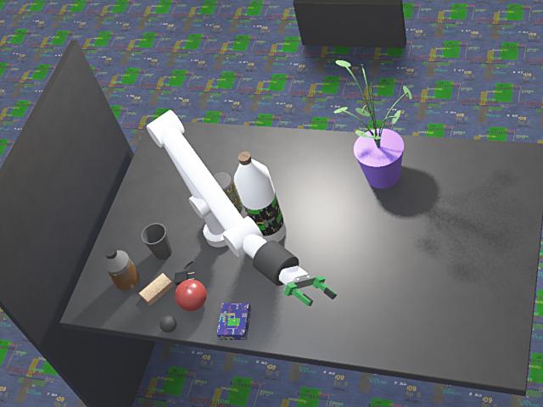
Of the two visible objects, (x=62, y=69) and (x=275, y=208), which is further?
(x=62, y=69)

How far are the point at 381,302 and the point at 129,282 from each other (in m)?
0.653

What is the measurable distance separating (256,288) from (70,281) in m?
0.649

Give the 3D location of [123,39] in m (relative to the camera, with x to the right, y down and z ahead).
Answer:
(-0.725, -0.803, 4.230)

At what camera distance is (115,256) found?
2.186 meters

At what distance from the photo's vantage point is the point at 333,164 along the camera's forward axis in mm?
2404

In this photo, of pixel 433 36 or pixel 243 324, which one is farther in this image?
pixel 433 36

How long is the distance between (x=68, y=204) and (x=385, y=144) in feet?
3.050

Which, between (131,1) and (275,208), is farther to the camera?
(131,1)

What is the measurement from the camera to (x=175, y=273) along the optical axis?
89.17 inches

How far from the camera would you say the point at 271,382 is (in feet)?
9.672

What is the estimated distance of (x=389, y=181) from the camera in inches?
90.11

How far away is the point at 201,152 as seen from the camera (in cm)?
253.2

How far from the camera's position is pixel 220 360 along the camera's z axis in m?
3.040

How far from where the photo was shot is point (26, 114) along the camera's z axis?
13.241 ft

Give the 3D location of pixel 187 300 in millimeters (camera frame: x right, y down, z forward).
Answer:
(-210, 242, 2150)

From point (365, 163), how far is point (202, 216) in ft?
1.447
